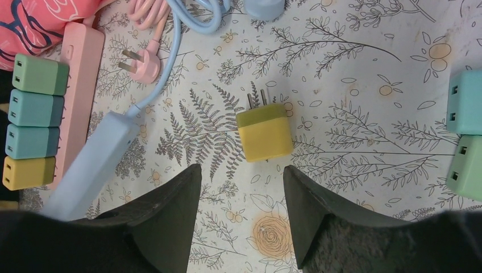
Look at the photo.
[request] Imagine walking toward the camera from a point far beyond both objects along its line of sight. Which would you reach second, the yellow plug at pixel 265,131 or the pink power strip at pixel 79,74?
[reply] the yellow plug
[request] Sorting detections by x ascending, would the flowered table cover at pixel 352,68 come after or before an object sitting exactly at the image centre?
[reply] after
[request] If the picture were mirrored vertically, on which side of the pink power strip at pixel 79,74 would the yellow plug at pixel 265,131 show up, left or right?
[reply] right
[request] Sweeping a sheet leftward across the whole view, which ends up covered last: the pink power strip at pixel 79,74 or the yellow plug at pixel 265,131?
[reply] the pink power strip
